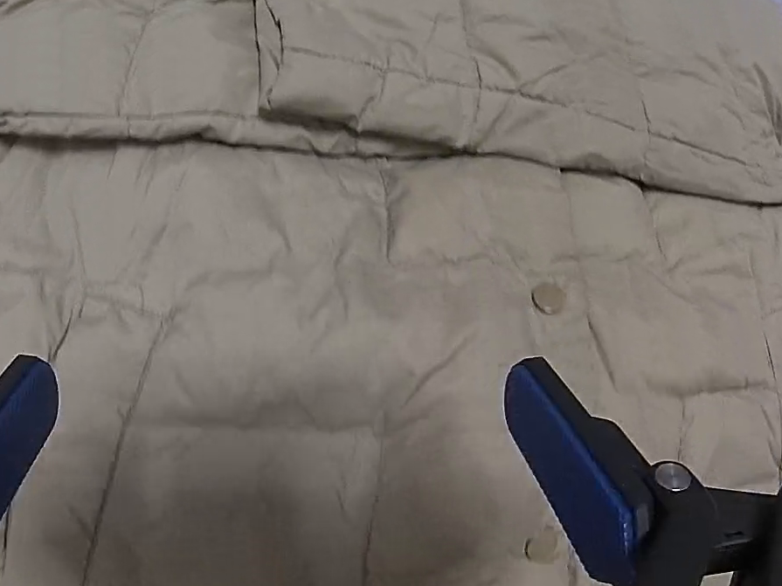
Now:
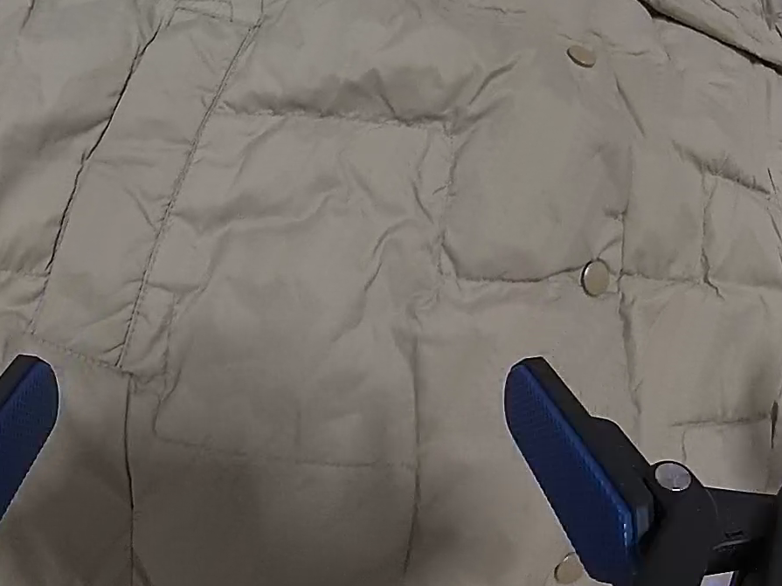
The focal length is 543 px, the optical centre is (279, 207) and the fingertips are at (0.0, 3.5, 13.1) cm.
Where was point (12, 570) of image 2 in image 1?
out of view
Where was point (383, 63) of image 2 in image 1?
[302, 380]
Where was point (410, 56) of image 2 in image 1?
[333, 365]
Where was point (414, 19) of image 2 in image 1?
[340, 313]
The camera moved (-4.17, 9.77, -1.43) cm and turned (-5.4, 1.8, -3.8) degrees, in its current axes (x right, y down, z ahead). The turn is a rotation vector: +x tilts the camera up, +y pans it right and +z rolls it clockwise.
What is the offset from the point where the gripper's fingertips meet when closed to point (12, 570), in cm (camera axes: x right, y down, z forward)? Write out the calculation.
In image 1: out of view, so can't triangulate
Estimated depth ≈ 14.3 cm
Right of the camera ≈ -9.5 cm
Down from the camera ≈ 12.9 cm
From the fingertips = (right, down, depth) - fingertips = (-9.5, 12.9, 14.3) - (0.0, 3.5, 13.1) = (-9.5, 9.4, 1.2) cm
Would the fingertips close on that exact spot? no
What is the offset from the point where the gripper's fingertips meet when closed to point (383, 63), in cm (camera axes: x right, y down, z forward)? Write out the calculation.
In image 1: (302, 380)
Lens distortion: small
With the camera's turn undone = (302, 380) rotated by (5.4, -1.8, 3.8) degrees = (275, 326)
Parallax in y = 326 - 63 = 263 px
Pixels from centre = 326 - 207 = 119 px
Depth = (focal length × move down - pixels from centre × move ahead) / parallax = (543 × 9.77 - 119 × (-1.43)) / 263 = (5305.11 - (-170.17)) / 263 = 5475.28 / 263 = 20.8 cm
Right of the camera ≈ 4.1 cm
Down from the camera ≈ -5.7 cm
From the fingertips = (right, down, depth) - fingertips = (4.1, -5.7, 20.8) - (0.0, 3.5, 13.1) = (4.1, -9.2, 7.7) cm
Would the fingertips close on that exact spot? no
